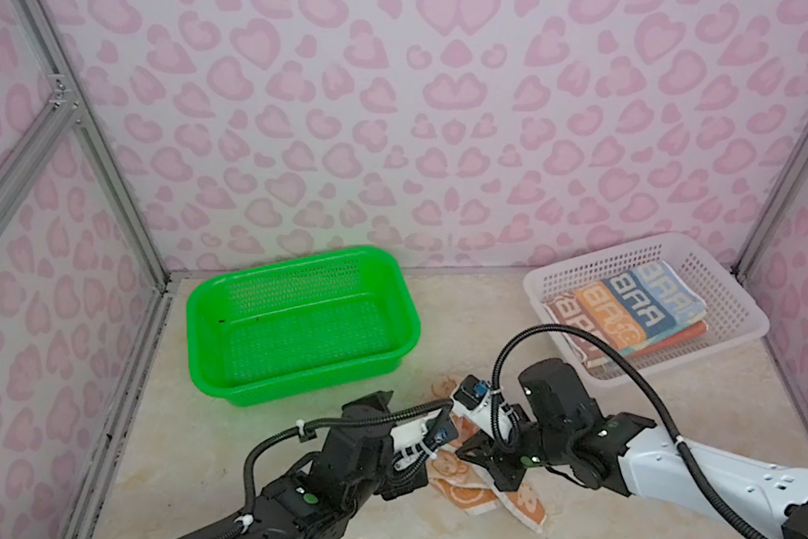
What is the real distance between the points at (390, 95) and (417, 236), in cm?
29.5
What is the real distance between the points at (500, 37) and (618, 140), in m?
0.28
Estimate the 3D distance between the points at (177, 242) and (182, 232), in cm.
3.4
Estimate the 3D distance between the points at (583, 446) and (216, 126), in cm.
78.2
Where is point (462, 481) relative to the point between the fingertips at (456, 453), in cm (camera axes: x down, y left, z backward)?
5.6, -1.4, -6.8
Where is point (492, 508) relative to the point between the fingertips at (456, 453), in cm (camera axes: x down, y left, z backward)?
8.8, -5.5, -3.7
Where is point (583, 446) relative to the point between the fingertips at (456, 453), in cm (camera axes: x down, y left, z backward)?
-5.1, -12.3, 20.6
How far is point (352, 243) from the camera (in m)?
1.20
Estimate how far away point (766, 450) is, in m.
0.98
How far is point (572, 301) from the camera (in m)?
1.10
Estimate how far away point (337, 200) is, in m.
1.14
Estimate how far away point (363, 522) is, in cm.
90.8
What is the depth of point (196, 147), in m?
1.05
